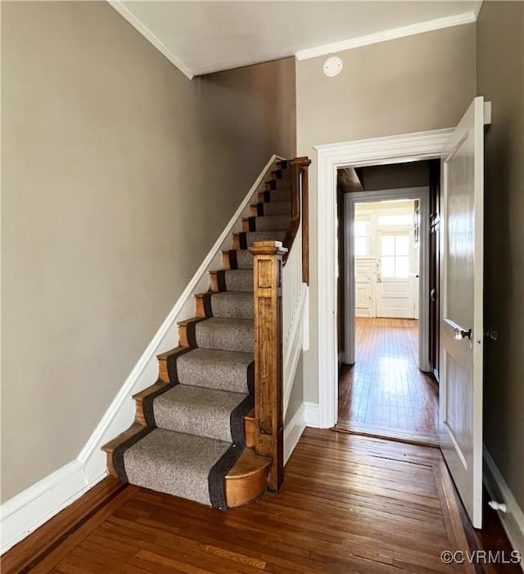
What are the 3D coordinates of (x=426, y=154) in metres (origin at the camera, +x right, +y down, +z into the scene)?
(1.09, -0.88, 2.28)

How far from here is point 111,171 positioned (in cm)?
203

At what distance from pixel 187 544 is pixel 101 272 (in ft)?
4.69

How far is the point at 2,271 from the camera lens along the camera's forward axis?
1.46 metres

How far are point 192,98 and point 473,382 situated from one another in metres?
2.84

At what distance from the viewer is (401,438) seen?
7.93ft

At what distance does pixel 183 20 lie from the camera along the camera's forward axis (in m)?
2.12

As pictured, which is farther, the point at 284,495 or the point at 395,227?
the point at 395,227

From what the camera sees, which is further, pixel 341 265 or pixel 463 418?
pixel 341 265

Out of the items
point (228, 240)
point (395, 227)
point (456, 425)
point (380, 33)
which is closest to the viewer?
point (456, 425)

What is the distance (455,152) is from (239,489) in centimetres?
211

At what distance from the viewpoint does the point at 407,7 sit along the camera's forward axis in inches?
79.8

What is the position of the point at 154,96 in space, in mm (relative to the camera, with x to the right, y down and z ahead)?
(-748, -1329, 2387)

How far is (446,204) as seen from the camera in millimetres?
2105

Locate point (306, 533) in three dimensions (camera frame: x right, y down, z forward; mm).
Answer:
(202, 1115, 1552)

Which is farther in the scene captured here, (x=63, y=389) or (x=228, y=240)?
(x=228, y=240)

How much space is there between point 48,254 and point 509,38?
7.86ft

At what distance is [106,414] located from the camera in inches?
79.4

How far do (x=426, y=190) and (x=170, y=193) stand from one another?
9.99 ft

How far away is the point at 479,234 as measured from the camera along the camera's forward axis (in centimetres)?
148

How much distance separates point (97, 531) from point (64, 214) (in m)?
1.52

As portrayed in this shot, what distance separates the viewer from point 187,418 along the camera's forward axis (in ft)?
6.80

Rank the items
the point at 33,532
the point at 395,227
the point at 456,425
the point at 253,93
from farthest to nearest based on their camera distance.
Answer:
1. the point at 395,227
2. the point at 253,93
3. the point at 456,425
4. the point at 33,532
